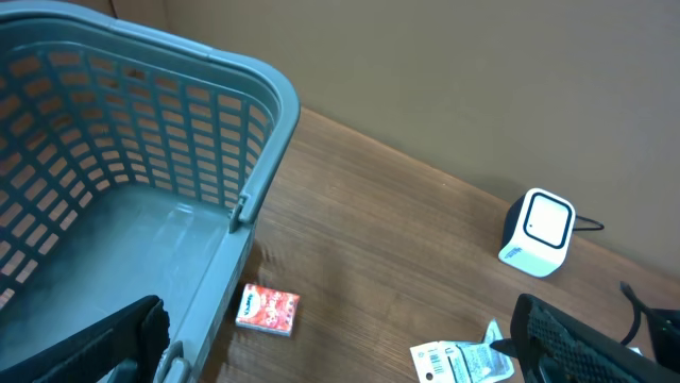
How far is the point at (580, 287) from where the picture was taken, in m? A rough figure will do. Estimated at 0.59 m.
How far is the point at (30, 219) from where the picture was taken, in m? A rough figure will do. Estimated at 0.41 m.
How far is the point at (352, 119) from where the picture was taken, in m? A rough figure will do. Estimated at 0.70 m.
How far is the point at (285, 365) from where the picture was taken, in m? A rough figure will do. Estimated at 0.44 m.
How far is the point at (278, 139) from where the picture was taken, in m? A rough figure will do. Estimated at 0.28 m.
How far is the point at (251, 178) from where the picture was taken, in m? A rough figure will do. Estimated at 0.26 m.
